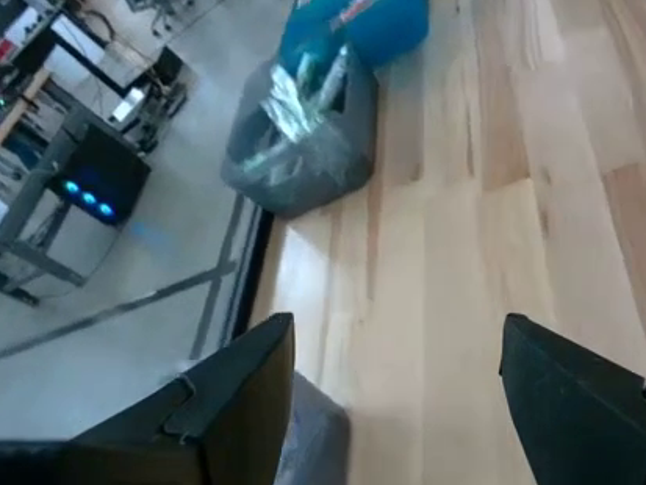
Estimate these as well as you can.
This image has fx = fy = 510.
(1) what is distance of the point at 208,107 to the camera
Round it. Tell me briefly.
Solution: The depth is 3.72 m.
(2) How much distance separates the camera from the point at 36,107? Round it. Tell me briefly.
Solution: That's 3.49 m.
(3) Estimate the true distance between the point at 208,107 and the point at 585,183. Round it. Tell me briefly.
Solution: Close to 3.65 m.
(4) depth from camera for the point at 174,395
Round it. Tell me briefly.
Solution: Maybe 0.07 m.
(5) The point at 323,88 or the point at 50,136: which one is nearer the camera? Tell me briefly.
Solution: That would be the point at 323,88.
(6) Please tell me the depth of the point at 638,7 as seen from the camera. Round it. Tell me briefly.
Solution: It's roughly 0.39 m from the lens.
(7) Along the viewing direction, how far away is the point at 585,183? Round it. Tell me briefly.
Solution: Maybe 0.33 m.
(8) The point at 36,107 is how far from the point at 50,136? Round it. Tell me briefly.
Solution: I get 0.21 m.
